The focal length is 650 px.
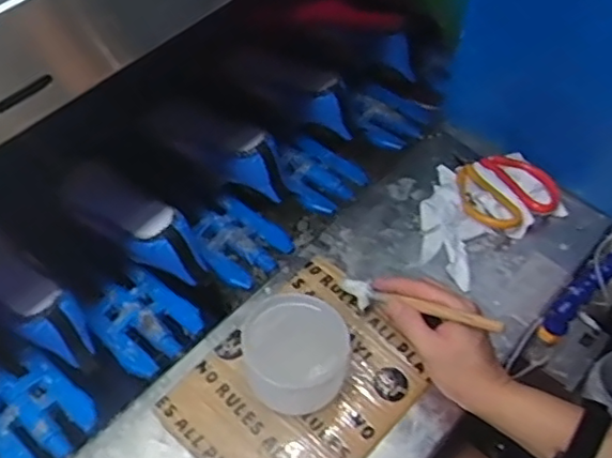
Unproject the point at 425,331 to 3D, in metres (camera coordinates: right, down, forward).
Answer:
(0.108, 0.092, 0.589)

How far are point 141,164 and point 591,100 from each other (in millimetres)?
607

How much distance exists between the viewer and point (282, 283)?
0.691m

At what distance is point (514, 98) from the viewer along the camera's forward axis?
869 millimetres

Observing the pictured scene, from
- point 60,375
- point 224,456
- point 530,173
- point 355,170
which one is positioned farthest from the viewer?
point 355,170

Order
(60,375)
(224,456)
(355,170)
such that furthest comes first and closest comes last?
(355,170)
(60,375)
(224,456)

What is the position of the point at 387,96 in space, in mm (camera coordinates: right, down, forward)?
(123, -198, 975)

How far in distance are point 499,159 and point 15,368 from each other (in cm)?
59.8

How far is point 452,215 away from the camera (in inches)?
28.97

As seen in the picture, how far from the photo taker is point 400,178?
0.797 m

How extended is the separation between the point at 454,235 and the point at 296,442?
0.952 ft

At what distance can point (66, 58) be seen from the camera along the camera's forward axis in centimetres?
85.3

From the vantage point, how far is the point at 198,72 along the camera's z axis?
0.917m

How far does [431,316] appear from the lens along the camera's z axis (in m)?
0.593

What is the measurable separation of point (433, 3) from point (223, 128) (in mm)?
308

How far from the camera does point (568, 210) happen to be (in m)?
0.765

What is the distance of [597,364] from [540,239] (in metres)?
0.147

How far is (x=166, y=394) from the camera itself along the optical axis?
61.9 cm

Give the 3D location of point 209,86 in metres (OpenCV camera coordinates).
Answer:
(-0.138, -0.203, 0.925)

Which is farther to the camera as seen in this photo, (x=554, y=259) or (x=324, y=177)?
(x=324, y=177)

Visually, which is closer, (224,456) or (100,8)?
(224,456)

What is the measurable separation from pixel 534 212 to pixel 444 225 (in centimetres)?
11.2

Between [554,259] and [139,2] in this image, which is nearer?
[554,259]
